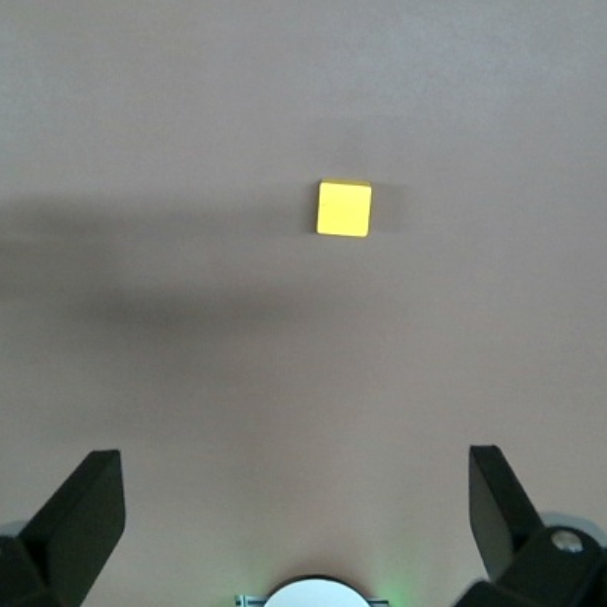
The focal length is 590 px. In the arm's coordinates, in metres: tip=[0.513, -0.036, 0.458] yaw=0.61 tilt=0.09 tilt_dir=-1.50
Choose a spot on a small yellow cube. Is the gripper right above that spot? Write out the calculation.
Small yellow cube: at (343, 200)
Where the gripper would land: (340, 222)
Offset right in the image ≈ 0.002 m
Offset up in the image ≈ 0.023 m
Image right, in the arm's axes = (cos(yaw), sin(yaw)) = (cos(0.61), sin(0.61)) = (0.820, 0.573)
Image up, in the arm's axes = (-sin(yaw), cos(yaw)) = (-0.573, 0.820)
Move = offset right * image right + offset up * image up = 0.002 * (0.820, 0.573) + 0.023 * (-0.573, 0.820) = (-0.012, 0.020) m
Target = tip + move = (0.513, -0.036) + (-0.012, 0.020) = (0.501, -0.016) m
Distance to move = sqrt((-0.012)^2 + 0.020^2) = 0.023 m
Lined up (within 0.02 m)? 0.023 >= 0.02, so no
